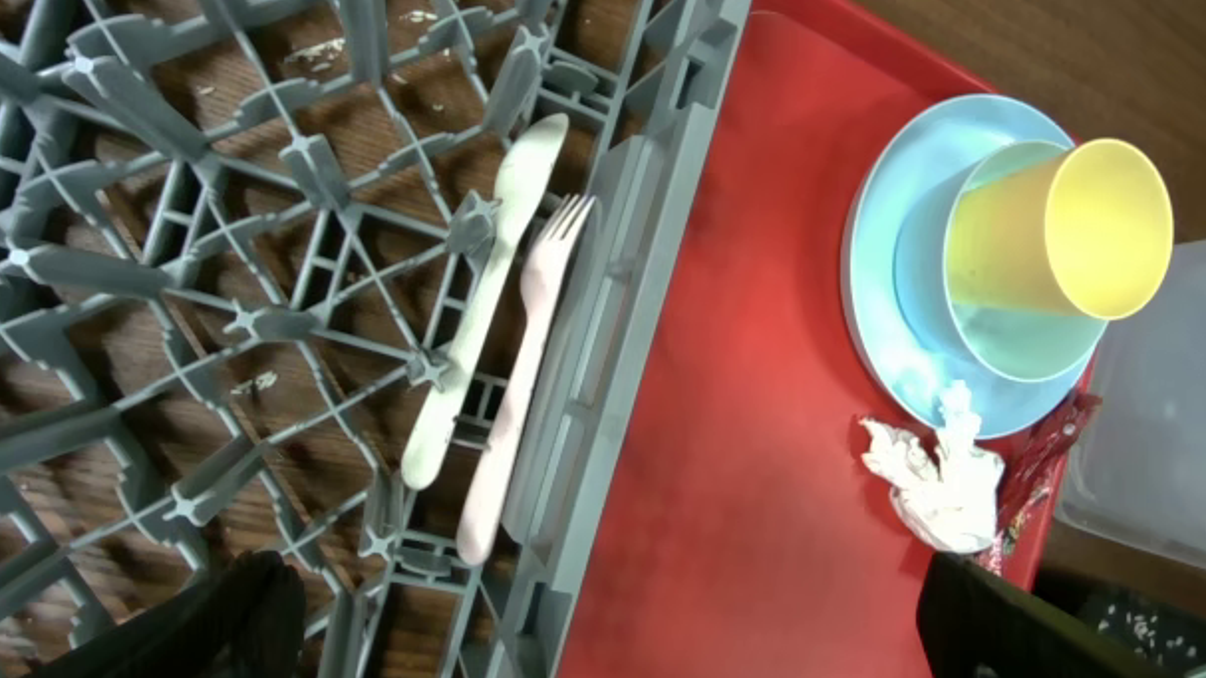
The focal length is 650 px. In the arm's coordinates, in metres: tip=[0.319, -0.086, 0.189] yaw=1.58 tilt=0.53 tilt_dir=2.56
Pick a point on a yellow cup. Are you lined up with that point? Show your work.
Yellow cup: pixel (1061, 233)
Spot straight below the gripper: (473, 427)
Offset right in the image ≈ 0.241 m
Offset up in the image ≈ 0.084 m
Image right, in the arm's axes = (cos(yaw), sin(yaw)) = (cos(1.58), sin(1.58)) = (-0.009, 1.000)
Image up, in the arm's axes = (-sin(yaw), cos(yaw)) = (-1.000, -0.009)
Move = offset right × image right + offset up × image up = 0.241 × (-0.009, 1.000) + 0.084 × (-1.000, -0.009) = (-0.086, 0.240) m
Target = tip + move = (0.319, -0.086) + (-0.086, 0.240) = (0.233, 0.154) m
Distance to move = √((-0.086)² + 0.240²) = 0.255 m
Lined up (within 0.02 m)? 0.255 ≥ 0.02, so no
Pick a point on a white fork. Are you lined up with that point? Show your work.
White fork: pixel (555, 245)
Spot straight below the gripper: (473, 427)
Offset right in the image ≈ 0.031 m
Offset up in the image ≈ 0.074 m
Image right, in the arm's axes = (cos(yaw), sin(yaw)) = (cos(1.58), sin(1.58)) = (-0.009, 1.000)
Image up, in the arm's axes = (-sin(yaw), cos(yaw)) = (-1.000, -0.009)
Move = offset right × image right + offset up × image up = 0.031 × (-0.009, 1.000) + 0.074 × (-1.000, -0.009) = (-0.074, 0.030) m
Target = tip + move = (0.319, -0.086) + (-0.074, 0.030) = (0.245, -0.056) m
Distance to move = √((-0.074)² + 0.030²) = 0.080 m
Lined up (within 0.02 m)? 0.080 ≥ 0.02, so no
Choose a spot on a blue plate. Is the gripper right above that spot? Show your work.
Blue plate: pixel (974, 124)
Spot straight below the gripper: (473, 427)
Offset right in the image ≈ 0.264 m
Offset up in the image ≈ 0.155 m
Image right, in the arm's axes = (cos(yaw), sin(yaw)) = (cos(1.58), sin(1.58)) = (-0.009, 1.000)
Image up, in the arm's axes = (-sin(yaw), cos(yaw)) = (-1.000, -0.009)
Move = offset right × image right + offset up × image up = 0.264 × (-0.009, 1.000) + 0.155 × (-1.000, -0.009) = (-0.157, 0.263) m
Target = tip + move = (0.319, -0.086) + (-0.157, 0.263) = (0.162, 0.177) m
Distance to move = √((-0.157)² + 0.263²) = 0.306 m
Lined up (within 0.02 m)? 0.306 ≥ 0.02, so no
